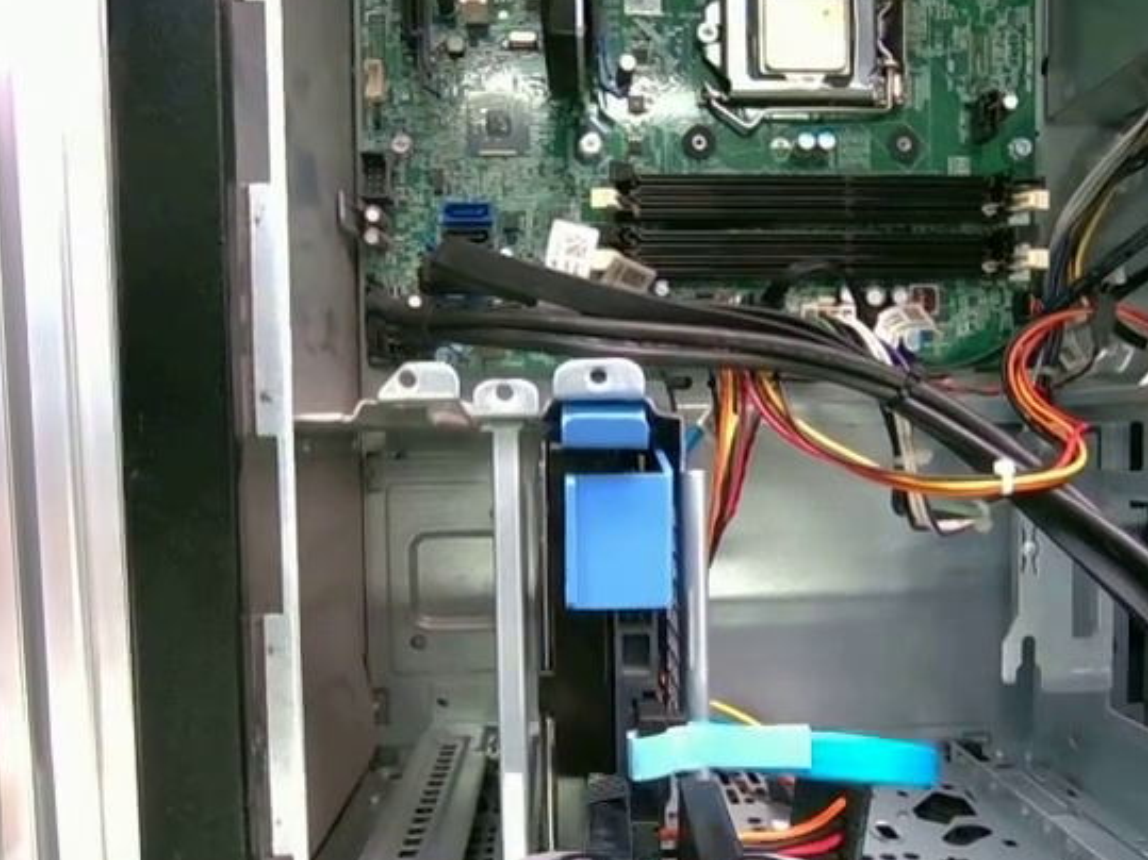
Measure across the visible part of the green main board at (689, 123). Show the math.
Physical size ~ 24.4 cm
Edge pixels: (363, 123), (1034, 123)
Size in the image = 1034 - 363 = 671 px
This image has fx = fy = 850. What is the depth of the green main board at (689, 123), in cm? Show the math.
Distance from the camera = focal length * physical size / size in the image = 850 * 24.4 / 671 = 30.9 cm
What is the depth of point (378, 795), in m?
0.281
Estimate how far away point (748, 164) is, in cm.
30.1
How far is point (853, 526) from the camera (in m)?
0.326
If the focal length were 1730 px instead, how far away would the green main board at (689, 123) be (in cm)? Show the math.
Distance from the camera = focal length * physical size / size in the image = 1730 * 24.4 / 671 = 62.9 cm
